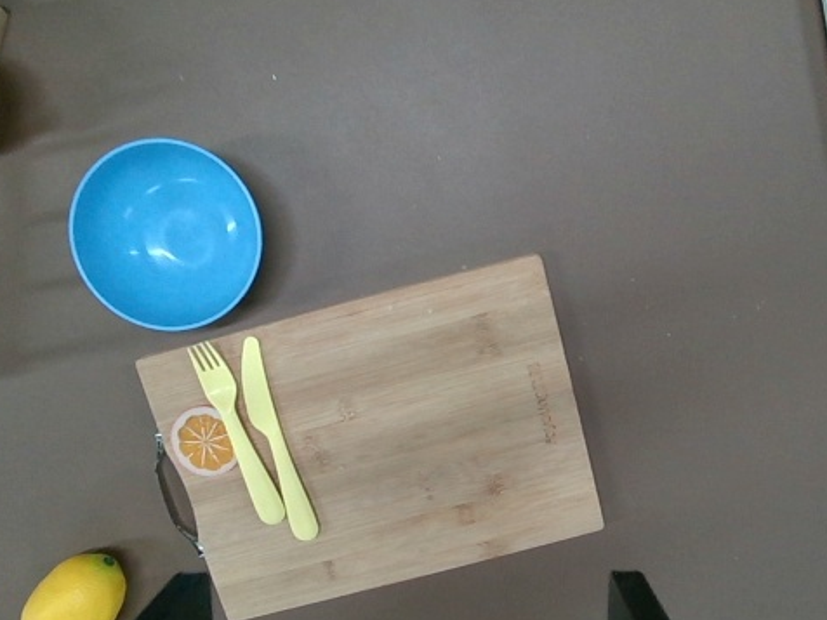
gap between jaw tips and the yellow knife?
approx. 38.9 centimeters
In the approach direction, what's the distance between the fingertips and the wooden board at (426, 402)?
approx. 37.0 centimeters
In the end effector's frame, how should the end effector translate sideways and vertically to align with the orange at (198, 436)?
left: 19.2 centimeters, down: 5.3 centimeters
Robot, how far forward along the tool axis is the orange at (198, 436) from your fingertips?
approx. 36.4 centimeters
